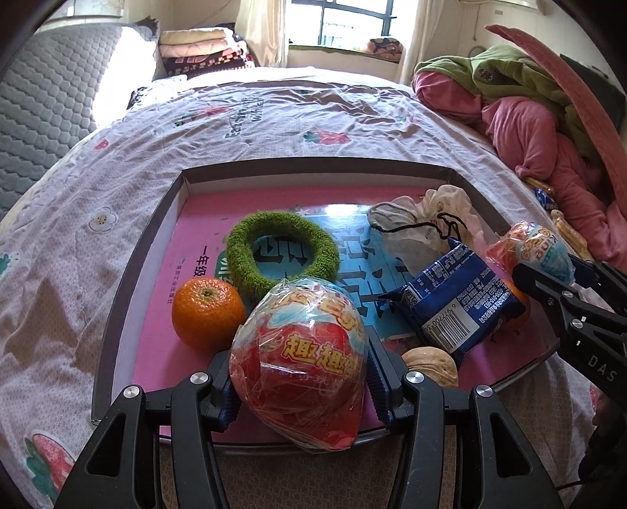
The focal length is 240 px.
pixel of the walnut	(431, 366)
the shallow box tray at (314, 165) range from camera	0.222 metres
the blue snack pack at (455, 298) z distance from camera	0.110 metres
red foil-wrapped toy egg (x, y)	(302, 376)
